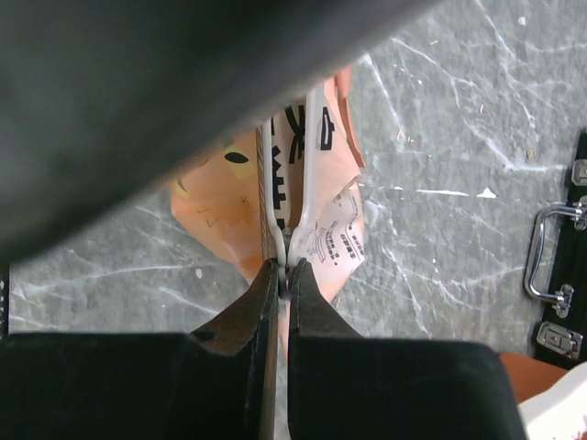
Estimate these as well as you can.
the surface at (247, 328) z distance from camera (cm) ... 8
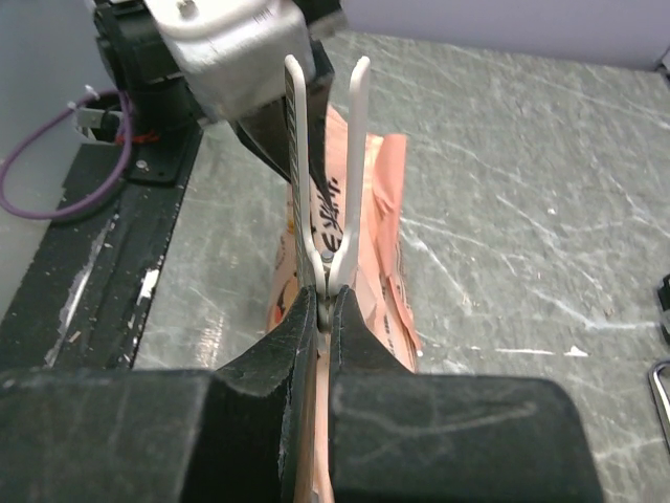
the surface at (341, 110) z distance from camera (cm) ... 55
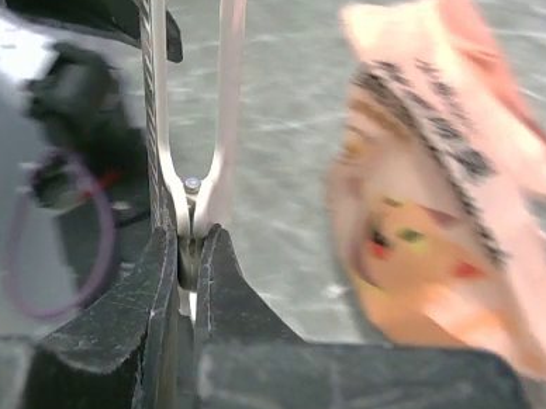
the surface at (85, 336) z distance from camera (cm) ... 8
